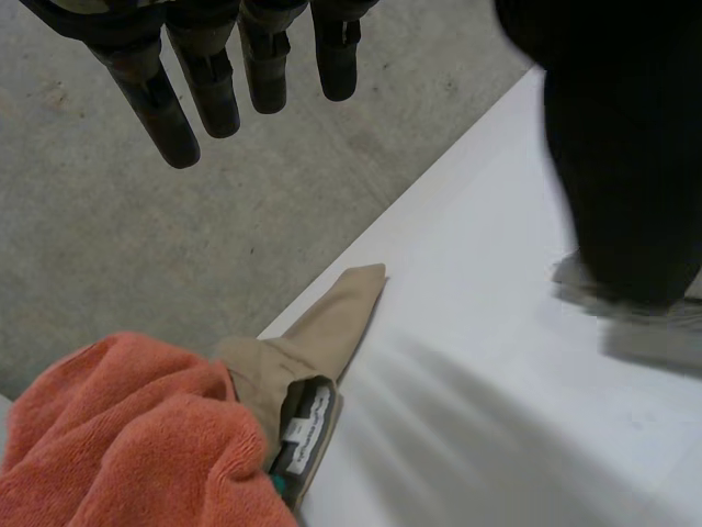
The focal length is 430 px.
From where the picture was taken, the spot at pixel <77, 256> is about 56.6cm away.
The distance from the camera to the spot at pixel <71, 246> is 56.2cm.
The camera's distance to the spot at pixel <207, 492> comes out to 22.9cm.
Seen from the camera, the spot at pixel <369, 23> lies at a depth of 65.2cm.
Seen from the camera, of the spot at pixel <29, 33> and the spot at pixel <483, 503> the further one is the spot at pixel <29, 33>.
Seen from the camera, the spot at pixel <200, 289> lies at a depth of 62.4cm.
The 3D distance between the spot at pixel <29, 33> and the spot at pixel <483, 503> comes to 67.8cm.
